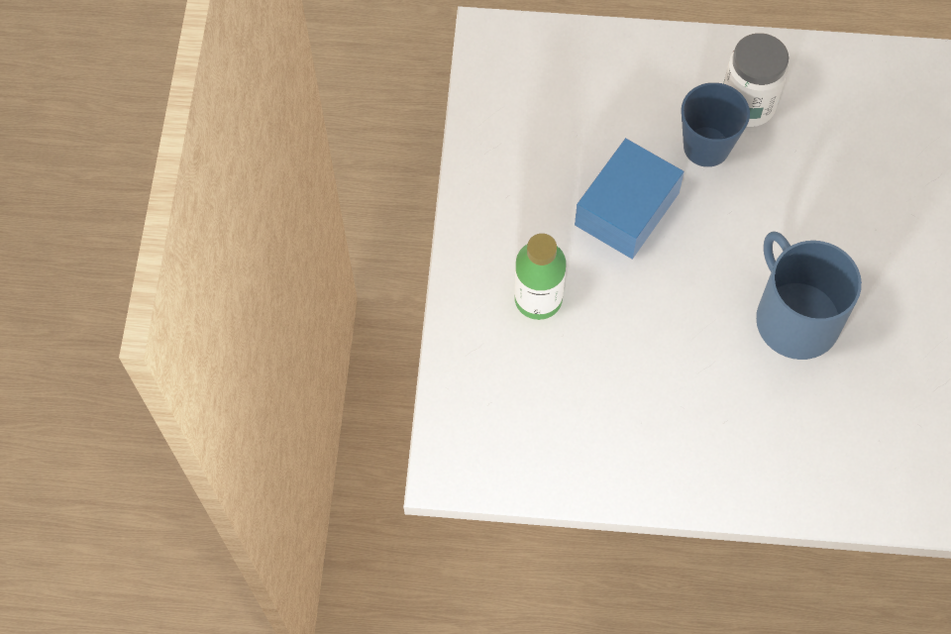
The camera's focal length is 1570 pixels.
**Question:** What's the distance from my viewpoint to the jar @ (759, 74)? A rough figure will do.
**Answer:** 1.7 m

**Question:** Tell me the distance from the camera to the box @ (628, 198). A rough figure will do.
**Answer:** 1.7 m

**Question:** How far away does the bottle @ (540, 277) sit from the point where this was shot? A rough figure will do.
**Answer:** 1.6 m

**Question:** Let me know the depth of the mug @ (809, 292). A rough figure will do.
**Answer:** 1.7 m

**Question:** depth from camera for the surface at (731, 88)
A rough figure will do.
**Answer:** 1.7 m

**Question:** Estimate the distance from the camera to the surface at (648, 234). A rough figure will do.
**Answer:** 1.7 m

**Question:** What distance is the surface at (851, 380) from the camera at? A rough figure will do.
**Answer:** 1.7 m

